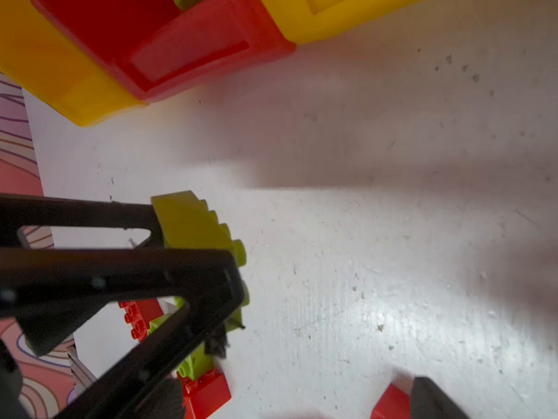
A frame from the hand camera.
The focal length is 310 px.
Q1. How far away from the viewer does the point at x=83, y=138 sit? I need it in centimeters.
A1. about 37.4 cm

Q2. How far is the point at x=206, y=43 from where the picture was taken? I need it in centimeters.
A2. about 13.9 cm

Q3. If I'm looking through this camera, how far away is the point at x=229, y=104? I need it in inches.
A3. about 7.6 in

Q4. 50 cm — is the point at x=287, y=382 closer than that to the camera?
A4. yep

